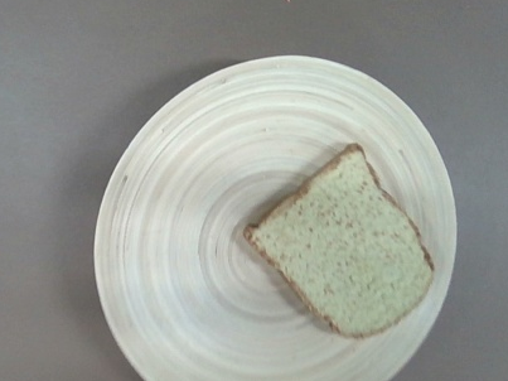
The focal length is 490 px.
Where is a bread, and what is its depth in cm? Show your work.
Location: (340, 240)
Edge pixels: (299, 188), (402, 317)
Size in pixels = √((402 - 299)² + (317 - 188)²) = 165 px
Actual size ≈ 14.2 cm
Depth = focal length × actual size / size in pixels = 490 × 14.2 / 165 = 42.2 cm
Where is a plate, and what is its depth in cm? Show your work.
Location: (207, 322)
Edge pixels: (95, 242), (455, 242)
Size in pixels = 455 - 95 = 360 px
Actual size ≈ 30.1 cm
Depth = focal length × actual size / size in pixels = 490 × 30.1 / 360 = 41.0 cm
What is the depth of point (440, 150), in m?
0.440
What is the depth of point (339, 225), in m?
0.403
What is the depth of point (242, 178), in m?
0.405
